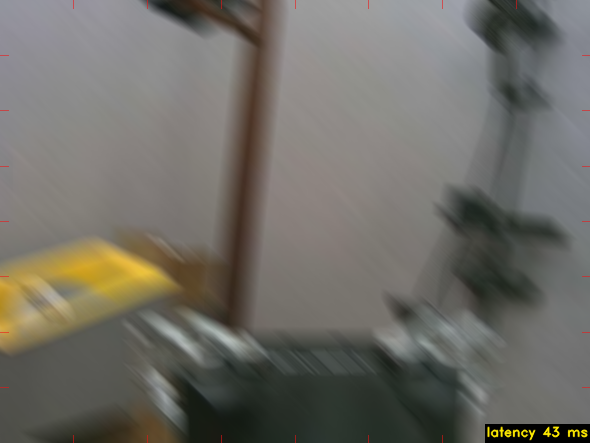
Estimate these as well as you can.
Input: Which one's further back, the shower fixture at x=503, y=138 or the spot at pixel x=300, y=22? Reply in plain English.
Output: The spot at pixel x=300, y=22.
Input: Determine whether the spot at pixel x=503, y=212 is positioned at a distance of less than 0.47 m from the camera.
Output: nope
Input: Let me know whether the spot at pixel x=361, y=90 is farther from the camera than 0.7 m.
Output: yep
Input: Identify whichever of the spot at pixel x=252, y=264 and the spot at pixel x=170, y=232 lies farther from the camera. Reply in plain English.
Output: It would be the spot at pixel x=170, y=232.
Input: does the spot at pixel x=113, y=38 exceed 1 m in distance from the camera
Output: yep
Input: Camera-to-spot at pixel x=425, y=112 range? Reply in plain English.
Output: Looks like 1.25 m.
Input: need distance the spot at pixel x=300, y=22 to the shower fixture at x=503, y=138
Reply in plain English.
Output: About 1.13 m.
